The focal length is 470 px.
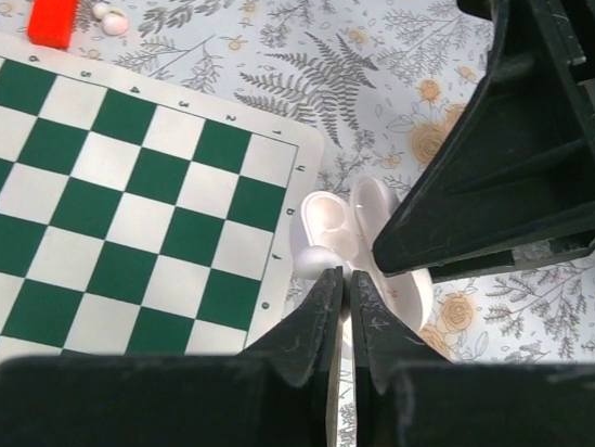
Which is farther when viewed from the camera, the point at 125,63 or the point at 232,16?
the point at 232,16

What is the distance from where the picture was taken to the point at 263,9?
409 mm

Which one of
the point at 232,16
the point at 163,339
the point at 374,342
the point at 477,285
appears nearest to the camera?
the point at 374,342

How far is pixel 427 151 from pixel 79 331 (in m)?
0.294

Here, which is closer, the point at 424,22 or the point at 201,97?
the point at 201,97

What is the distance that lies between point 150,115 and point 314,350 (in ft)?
1.065

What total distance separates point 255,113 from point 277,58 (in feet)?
0.188

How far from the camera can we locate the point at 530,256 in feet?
0.564

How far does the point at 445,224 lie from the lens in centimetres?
15.7

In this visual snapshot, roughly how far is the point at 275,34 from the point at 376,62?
0.298 feet

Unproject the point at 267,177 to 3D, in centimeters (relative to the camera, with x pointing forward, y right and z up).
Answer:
(36.6, -2.2, 3.6)

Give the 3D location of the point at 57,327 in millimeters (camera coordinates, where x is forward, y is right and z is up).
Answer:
(320, -153, -67)

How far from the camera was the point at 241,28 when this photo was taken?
0.401 metres

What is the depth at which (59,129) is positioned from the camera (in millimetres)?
356

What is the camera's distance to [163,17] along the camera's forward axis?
1.292ft

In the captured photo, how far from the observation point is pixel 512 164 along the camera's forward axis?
150 mm

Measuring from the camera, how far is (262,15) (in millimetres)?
408

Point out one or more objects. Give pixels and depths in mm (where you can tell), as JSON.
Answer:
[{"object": "green-and-white chessboard", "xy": [53, 195], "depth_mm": 342}, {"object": "small smooth white plastic earbud", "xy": [315, 263]}]
